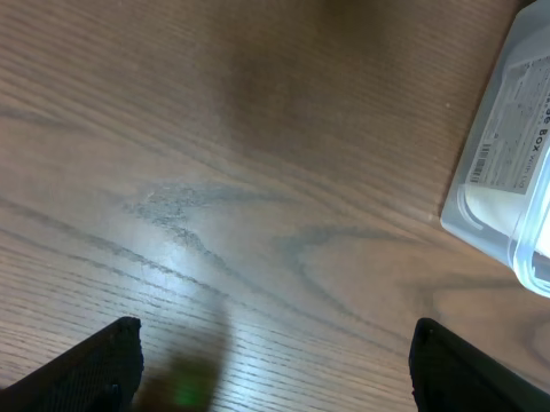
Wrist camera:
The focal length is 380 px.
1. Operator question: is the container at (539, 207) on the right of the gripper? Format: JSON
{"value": true}
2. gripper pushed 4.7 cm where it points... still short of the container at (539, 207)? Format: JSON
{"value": true}
